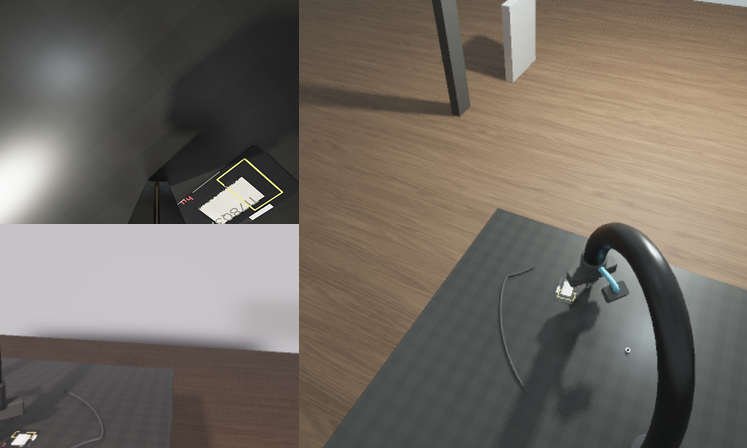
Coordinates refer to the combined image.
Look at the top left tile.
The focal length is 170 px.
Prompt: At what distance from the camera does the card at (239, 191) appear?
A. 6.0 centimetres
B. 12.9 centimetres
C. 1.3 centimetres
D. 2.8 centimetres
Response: B

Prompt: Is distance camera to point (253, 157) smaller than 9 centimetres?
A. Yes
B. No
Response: B

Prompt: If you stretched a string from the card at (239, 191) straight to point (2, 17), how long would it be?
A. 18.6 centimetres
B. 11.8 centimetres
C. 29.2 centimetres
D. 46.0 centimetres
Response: A

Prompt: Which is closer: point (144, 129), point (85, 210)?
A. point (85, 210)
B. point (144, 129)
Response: B

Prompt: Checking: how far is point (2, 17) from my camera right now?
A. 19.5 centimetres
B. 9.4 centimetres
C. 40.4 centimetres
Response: B

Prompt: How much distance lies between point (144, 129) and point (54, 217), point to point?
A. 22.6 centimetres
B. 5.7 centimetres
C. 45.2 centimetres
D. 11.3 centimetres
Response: D

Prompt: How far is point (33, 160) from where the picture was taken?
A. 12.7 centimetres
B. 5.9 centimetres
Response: A

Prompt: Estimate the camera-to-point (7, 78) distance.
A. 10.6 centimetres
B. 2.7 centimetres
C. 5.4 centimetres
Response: A

